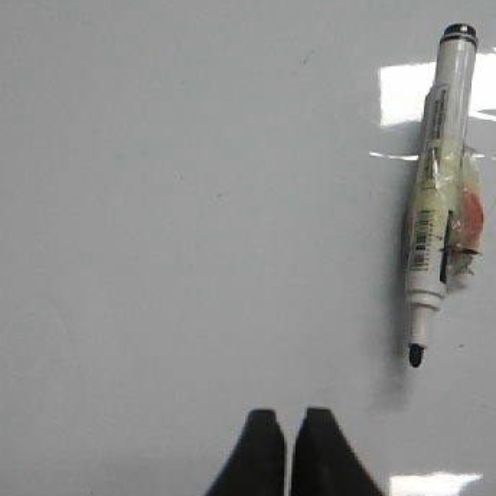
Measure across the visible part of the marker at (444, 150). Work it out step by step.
True span ≈ 13.2 cm
Edges: (411, 363), (464, 25)
Span in the image = sqrt((464 - 411)^2 + (363 - 25)^2) = 342 px
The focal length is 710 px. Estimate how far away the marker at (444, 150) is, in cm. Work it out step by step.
Distance from the camera = focal length * true span / span in the image = 710 * 13.2 / 342 = 27.4 cm
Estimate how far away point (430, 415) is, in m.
0.262
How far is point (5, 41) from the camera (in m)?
0.321
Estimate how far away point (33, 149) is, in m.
0.303
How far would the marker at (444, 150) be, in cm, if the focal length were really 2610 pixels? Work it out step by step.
Distance from the camera = focal length * true span / span in the image = 2610 * 13.2 / 342 = 100.7 cm
